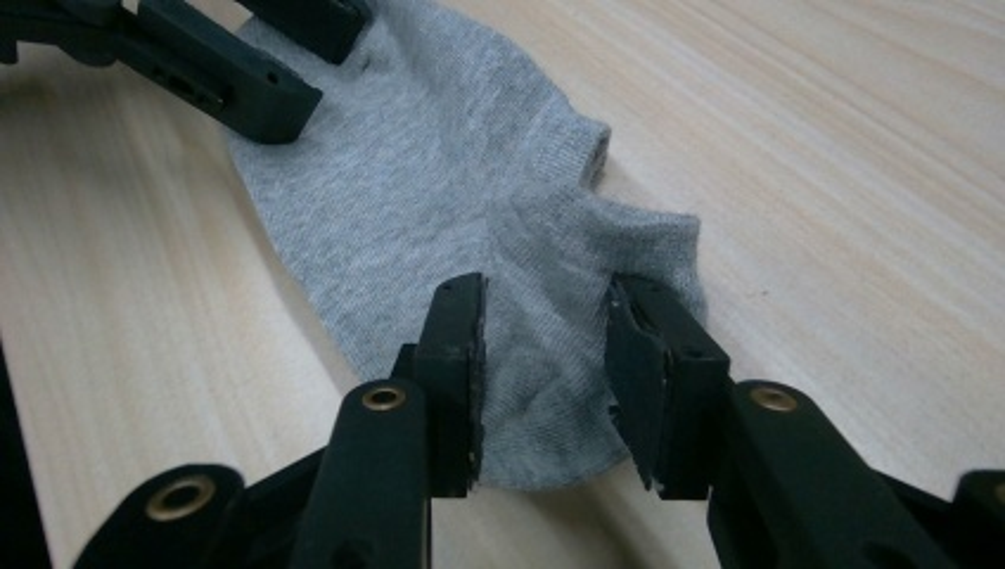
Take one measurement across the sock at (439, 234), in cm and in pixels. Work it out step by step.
True span ≈ 7.1 cm
Edge pixels: (339, 345), (565, 96)
Apparent span = √((565 − 339)² + (345 − 96)²) = 336 px
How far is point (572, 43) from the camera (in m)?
0.162
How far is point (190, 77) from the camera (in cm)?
12.7
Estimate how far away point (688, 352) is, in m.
0.071
